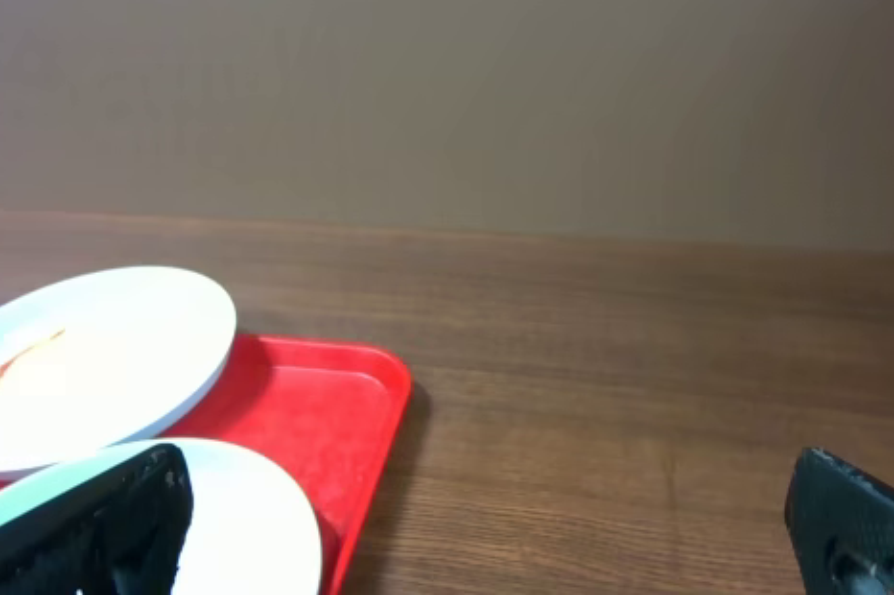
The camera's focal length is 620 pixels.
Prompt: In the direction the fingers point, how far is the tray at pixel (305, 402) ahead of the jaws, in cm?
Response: 24 centimeters

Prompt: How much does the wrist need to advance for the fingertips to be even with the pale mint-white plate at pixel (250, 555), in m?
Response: 0.12 meters

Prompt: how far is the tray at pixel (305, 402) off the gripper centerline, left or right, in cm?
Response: left: 11 centimeters

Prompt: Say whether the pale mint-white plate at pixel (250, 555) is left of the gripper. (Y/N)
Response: Y

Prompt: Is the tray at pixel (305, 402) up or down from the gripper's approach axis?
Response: down

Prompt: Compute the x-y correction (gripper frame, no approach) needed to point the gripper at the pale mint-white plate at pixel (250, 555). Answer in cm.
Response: left: 11 centimeters, down: 17 centimeters

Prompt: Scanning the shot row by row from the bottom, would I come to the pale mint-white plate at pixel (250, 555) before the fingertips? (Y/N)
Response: Y

